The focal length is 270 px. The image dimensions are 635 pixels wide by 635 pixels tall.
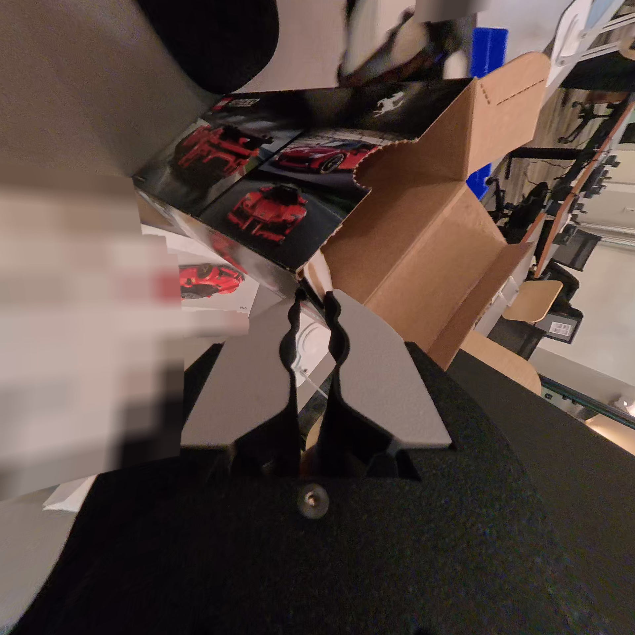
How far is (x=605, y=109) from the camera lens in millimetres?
3536

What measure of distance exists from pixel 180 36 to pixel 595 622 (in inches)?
15.12

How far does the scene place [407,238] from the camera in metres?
0.17

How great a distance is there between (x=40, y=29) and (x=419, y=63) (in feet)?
0.90

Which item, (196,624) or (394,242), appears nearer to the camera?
(196,624)

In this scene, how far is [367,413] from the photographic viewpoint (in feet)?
0.23

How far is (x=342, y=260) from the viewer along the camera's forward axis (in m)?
0.18

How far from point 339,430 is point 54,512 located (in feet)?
1.67

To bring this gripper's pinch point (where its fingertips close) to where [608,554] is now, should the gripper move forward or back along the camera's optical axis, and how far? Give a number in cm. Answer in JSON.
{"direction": "forward", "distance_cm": 17.5}

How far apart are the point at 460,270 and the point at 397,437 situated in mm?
153

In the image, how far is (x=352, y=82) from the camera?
17.6cm

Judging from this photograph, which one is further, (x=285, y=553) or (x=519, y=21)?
(x=519, y=21)

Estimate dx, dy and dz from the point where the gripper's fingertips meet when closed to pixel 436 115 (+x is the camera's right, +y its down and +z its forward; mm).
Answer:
(58, -88, -16)

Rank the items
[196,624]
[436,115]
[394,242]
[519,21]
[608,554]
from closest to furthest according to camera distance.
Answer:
1. [196,624]
2. [436,115]
3. [394,242]
4. [608,554]
5. [519,21]

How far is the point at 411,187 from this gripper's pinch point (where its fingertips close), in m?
0.11

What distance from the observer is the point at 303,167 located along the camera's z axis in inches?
5.89

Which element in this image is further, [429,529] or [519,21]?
[519,21]

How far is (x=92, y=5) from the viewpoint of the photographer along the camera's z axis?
0.20 m

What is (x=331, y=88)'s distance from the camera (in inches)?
7.40

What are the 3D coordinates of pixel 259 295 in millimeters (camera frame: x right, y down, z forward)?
(-94, -36, 433)

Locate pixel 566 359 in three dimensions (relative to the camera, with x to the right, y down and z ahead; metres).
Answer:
(3.600, 0.606, 3.858)

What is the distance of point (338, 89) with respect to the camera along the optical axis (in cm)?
18.4

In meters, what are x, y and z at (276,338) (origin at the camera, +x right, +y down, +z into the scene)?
(-0.015, 0.007, 0.097)

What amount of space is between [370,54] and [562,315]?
322.9cm

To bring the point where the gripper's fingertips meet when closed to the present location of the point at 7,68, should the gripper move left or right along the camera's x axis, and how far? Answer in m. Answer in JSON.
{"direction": "left", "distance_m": 0.221}

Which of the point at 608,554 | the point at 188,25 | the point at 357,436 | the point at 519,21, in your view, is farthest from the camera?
the point at 519,21

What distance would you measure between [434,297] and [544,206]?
253.1cm
